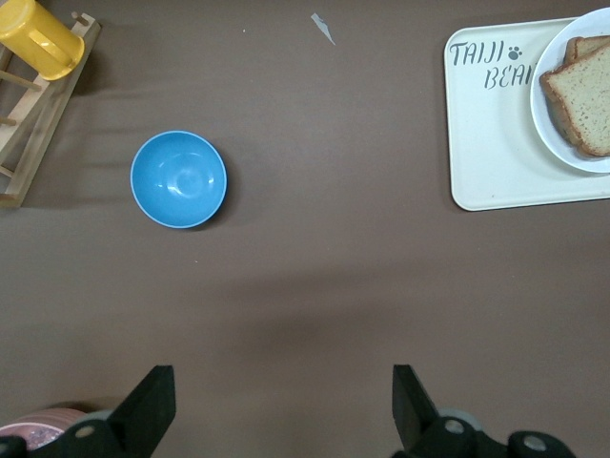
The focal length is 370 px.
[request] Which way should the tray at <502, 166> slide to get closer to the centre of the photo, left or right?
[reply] left
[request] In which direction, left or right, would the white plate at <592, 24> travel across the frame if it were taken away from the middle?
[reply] right
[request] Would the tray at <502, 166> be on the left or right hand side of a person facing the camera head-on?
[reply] left
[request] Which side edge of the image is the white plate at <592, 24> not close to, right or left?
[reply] left
